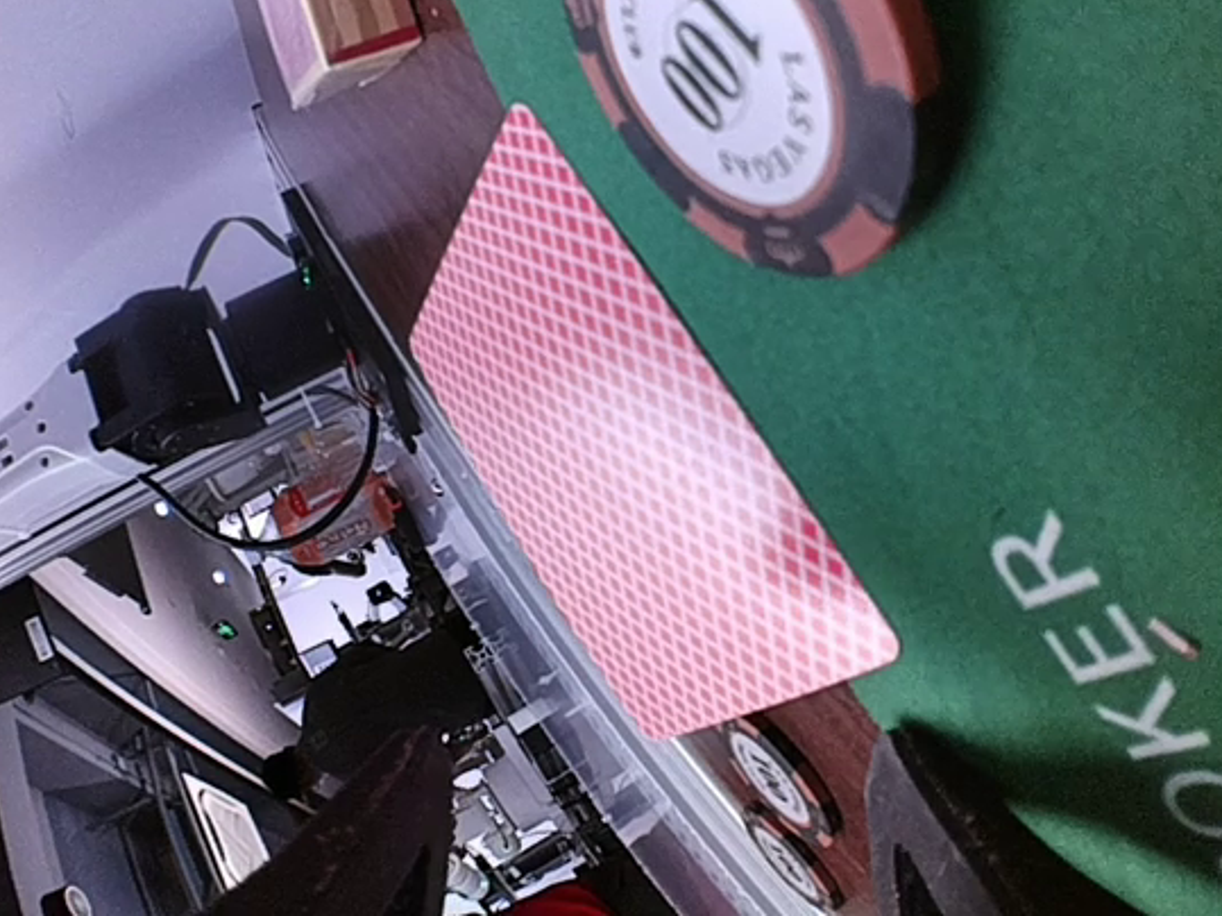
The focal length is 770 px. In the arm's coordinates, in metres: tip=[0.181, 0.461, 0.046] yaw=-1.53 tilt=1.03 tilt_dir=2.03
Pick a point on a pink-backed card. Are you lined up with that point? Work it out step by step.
Pink-backed card: at (674, 543)
Spot straight below the gripper: (766, 709)
Offset right in the picture ≈ -0.023 m
Offset up in the picture ≈ 0.014 m
Picture right, in the arm's axes = (cos(yaw), sin(yaw)) = (cos(-1.53), sin(-1.53)) = (0.041, -0.999)
Picture up, in the arm's axes = (-sin(yaw), cos(yaw)) = (0.999, 0.041)
Move = offset right × picture right + offset up × picture up = -0.023 × (0.041, -0.999) + 0.014 × (0.999, 0.041) = (0.013, 0.024) m
Goal = tip + move = (0.181, 0.461) + (0.013, 0.024) = (0.194, 0.485) m
Length of the move = √(0.013² + 0.024²) = 0.027 m
Lined up (within 0.02 m)? 0.027 ≥ 0.02, so no
